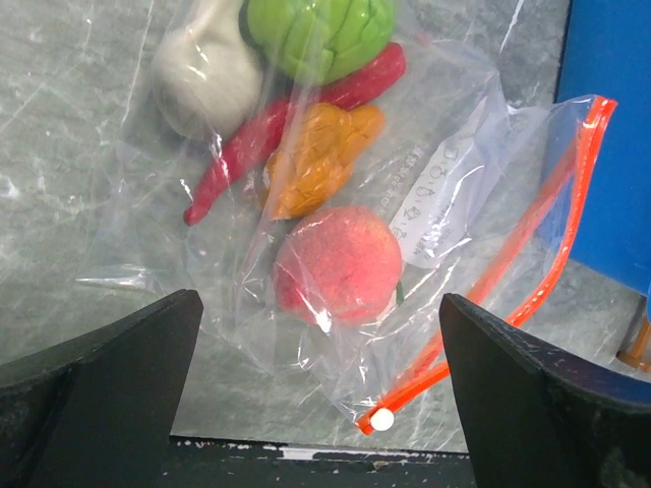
**From the camera's view, which way should the orange zip strip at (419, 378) be slid if it is meant to get closer to the red chili at (255, 141) sideways: left or right?
1) left
2) right**
1) left

**Reading the photo as a north-up map, which of the green ball or the red chili at (255, 141) would you reach first when walking in from its southern edge?
1) the green ball
2) the red chili**
2) the red chili

**Which way, leftward or rightward in the camera's view, must the green ball be slid to knock into the orange zip strip?
1) leftward
2) rightward**
2) rightward

**Viewed upside down, would the green ball look higher in the photo than the orange zip strip?
1) yes
2) no**
2) no

